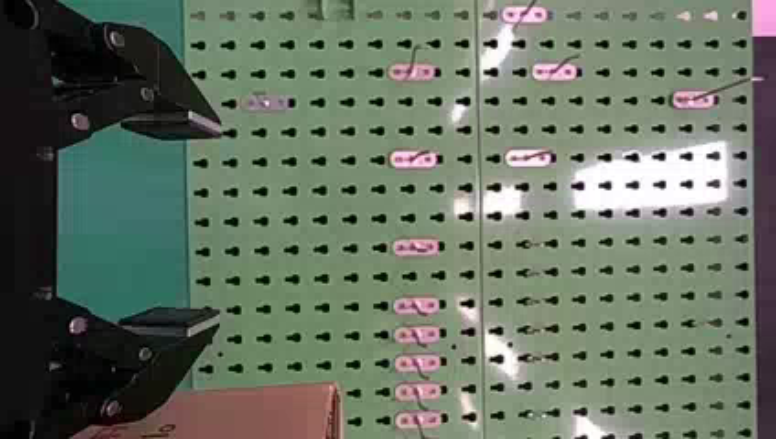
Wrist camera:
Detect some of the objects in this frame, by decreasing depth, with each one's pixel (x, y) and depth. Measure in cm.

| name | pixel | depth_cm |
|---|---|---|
| green pegboard | [458, 218] | 77.9 |
| pink pegboard hook | [681, 99] | 76.2 |
| pink pegboard hook | [560, 72] | 75.4 |
| pink pegboard hook | [515, 158] | 75.4 |
| pink pegboard hook | [429, 363] | 75.2 |
| pink pegboard hook | [405, 419] | 75.1 |
| pink pegboard hook | [409, 392] | 75.1 |
| pink pegboard hook | [425, 335] | 75.1 |
| pink pegboard hook | [403, 306] | 74.9 |
| pink pegboard hook | [414, 247] | 74.8 |
| pink pegboard hook | [416, 160] | 74.5 |
| pink pegboard hook | [416, 72] | 74.3 |
| purple pegboard hook | [255, 101] | 73.3 |

